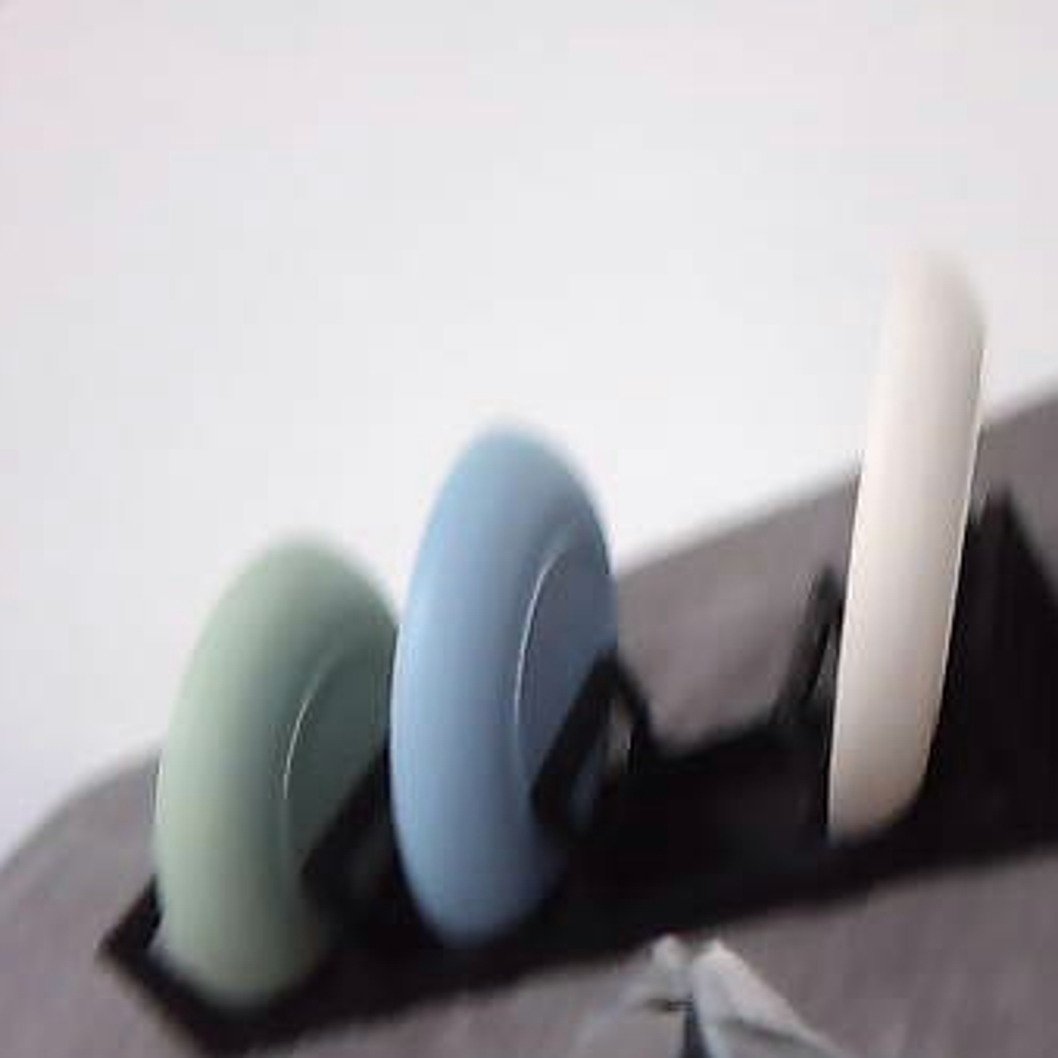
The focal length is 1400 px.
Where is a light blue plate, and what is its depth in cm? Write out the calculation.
Location: (513, 616)
Edge pixels: (437, 932), (551, 449)
Size in the image = sqrt((551 - 437)^2 + (932 - 449)^2) = 496 px
Physical size ≈ 17.5 cm
Distance from the camera = focal length * physical size / size in the image = 1400 * 17.5 / 496 = 49.4 cm
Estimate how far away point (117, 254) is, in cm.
84.8
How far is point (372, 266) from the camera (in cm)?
81.9
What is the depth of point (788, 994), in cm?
46.3
